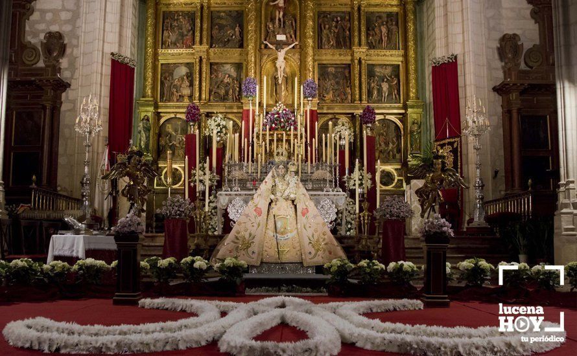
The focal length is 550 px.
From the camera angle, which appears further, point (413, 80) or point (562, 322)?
point (413, 80)

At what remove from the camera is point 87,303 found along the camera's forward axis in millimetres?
5352

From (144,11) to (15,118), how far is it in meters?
4.98

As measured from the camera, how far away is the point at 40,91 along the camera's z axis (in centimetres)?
1288

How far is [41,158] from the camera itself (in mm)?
12531

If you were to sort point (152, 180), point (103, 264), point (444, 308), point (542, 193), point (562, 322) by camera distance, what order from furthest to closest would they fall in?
point (152, 180) > point (542, 193) > point (103, 264) > point (444, 308) > point (562, 322)

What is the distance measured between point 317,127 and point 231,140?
297cm

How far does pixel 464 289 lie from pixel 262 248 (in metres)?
2.52

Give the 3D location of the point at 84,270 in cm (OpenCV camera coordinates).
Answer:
(-227, 103, 618)

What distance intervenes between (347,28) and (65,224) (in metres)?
9.33

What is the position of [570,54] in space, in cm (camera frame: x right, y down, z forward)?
(434, -191, 852)

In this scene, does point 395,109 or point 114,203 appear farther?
point 395,109

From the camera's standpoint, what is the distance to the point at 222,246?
7.02 m

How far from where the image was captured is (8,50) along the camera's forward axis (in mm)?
8602

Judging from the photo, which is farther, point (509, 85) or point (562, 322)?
point (509, 85)

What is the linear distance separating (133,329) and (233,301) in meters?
1.79

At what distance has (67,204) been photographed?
11867 millimetres

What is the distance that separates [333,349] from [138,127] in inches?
497

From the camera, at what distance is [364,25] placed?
50.4 feet

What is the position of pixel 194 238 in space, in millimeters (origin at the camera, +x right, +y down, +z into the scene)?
(-1388, 898, 8211)

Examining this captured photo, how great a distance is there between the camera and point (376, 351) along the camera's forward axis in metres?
3.29

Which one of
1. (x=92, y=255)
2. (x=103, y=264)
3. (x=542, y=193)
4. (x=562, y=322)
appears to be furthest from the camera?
(x=542, y=193)

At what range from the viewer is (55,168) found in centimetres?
1264
